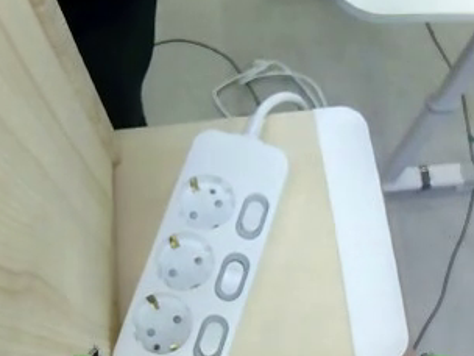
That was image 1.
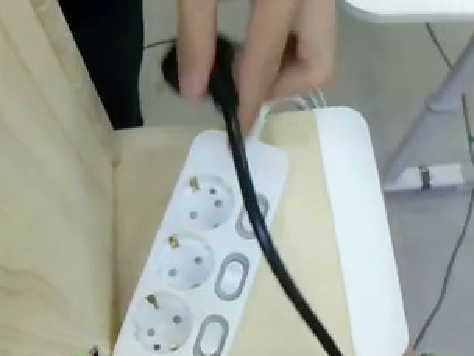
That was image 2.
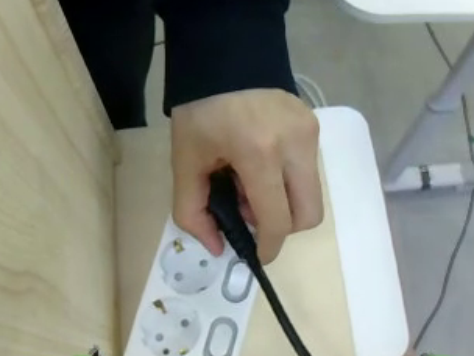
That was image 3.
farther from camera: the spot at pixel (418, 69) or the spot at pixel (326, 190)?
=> the spot at pixel (418, 69)
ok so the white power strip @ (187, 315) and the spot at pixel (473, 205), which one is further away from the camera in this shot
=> the spot at pixel (473, 205)
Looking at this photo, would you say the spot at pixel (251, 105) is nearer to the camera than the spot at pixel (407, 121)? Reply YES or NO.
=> YES
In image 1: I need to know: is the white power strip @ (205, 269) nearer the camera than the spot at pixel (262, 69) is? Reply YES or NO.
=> YES
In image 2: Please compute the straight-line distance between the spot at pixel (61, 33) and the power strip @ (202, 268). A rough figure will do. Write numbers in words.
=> seventeen centimetres
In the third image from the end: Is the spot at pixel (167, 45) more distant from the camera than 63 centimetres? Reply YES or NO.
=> YES
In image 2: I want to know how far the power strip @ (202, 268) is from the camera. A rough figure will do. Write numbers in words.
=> thirty-six centimetres
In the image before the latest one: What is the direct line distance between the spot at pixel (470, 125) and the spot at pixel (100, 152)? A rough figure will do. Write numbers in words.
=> one hundred thirty-five centimetres
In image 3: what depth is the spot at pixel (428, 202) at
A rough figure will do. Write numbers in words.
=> one hundred forty-one centimetres
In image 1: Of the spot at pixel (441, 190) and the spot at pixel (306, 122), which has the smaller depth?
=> the spot at pixel (306, 122)
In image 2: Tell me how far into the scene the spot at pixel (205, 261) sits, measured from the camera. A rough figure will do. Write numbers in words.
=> thirty-six centimetres
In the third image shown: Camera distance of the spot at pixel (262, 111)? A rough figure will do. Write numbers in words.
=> thirty-one centimetres
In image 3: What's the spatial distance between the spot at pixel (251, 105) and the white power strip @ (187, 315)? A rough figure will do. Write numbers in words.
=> thirteen centimetres
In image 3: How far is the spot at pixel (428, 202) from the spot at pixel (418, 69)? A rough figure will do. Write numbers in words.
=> forty-one centimetres
